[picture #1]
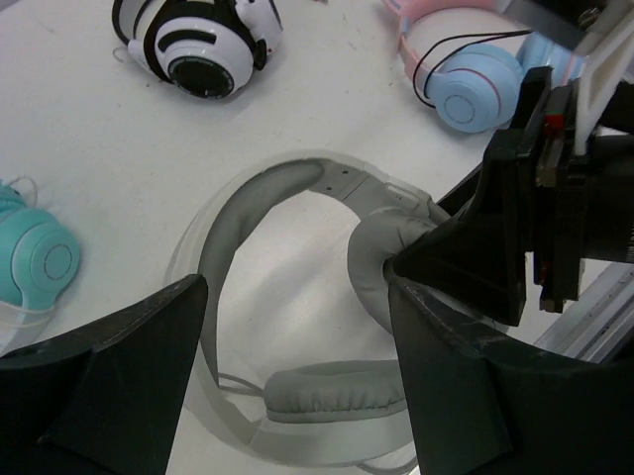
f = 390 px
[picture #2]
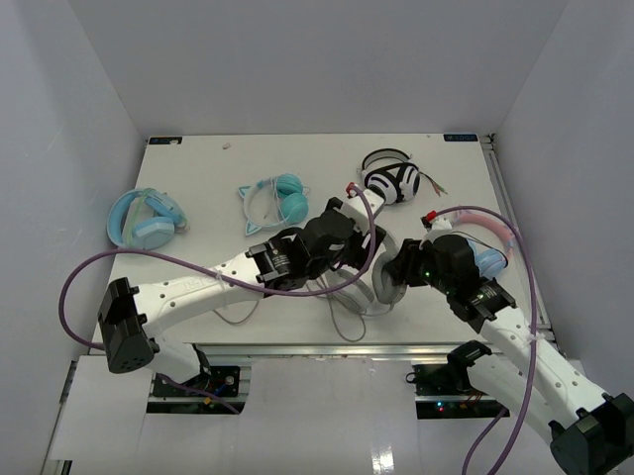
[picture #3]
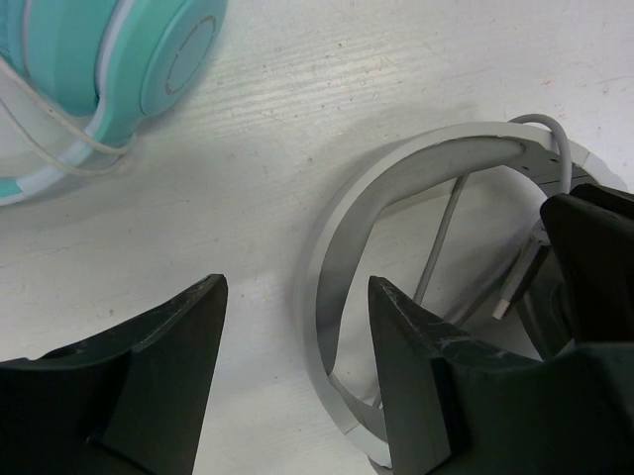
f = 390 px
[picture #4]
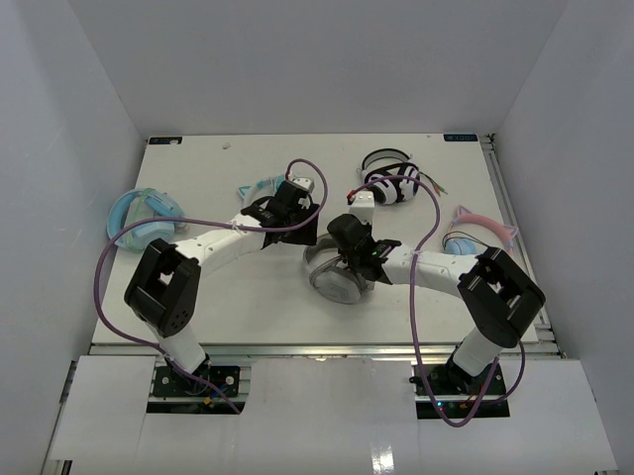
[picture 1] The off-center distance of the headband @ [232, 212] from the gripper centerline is 35 millimetres left.
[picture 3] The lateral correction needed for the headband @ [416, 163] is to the right.
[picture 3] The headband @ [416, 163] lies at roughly 174 millimetres from the camera.
